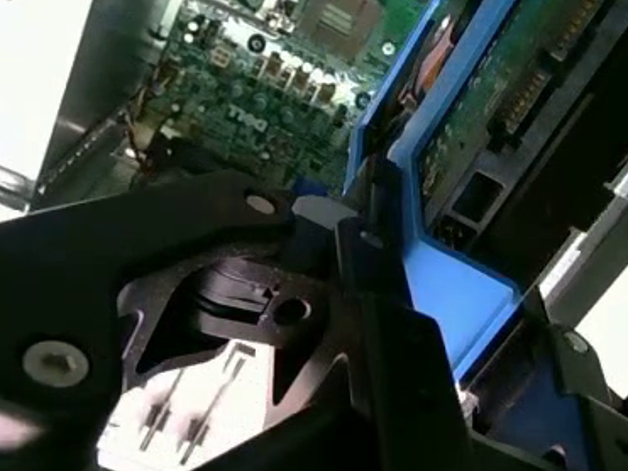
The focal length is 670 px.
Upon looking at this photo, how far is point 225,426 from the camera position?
59.8 cm

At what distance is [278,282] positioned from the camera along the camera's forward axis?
0.374 feet

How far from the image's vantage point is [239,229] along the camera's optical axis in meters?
0.108

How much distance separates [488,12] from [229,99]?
0.313 metres

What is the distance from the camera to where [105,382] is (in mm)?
71

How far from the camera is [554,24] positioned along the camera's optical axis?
12.0 cm

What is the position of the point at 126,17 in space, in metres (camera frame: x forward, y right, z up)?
(0.344, -0.091, 0.106)

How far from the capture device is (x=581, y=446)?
92 millimetres

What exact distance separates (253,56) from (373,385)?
0.372 metres

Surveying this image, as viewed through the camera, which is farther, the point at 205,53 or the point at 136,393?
the point at 136,393

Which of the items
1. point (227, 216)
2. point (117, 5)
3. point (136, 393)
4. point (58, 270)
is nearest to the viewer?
point (58, 270)

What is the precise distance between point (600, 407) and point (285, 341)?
2.06 inches

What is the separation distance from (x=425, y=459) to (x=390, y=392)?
1.0 centimetres

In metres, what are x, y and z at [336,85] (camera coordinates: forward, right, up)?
(0.429, 0.015, 0.094)

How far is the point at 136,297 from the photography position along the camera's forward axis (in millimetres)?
90

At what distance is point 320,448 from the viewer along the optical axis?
0.078 metres

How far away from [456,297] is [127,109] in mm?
354

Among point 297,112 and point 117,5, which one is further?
point 297,112

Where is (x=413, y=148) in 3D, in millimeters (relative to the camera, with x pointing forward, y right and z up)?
(157, 24, 20)

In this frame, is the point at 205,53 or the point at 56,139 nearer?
the point at 56,139

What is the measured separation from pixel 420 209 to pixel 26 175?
23.6cm

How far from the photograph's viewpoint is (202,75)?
43.5 centimetres

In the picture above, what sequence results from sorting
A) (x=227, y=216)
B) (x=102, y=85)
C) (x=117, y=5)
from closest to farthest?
(x=227, y=216)
(x=117, y=5)
(x=102, y=85)
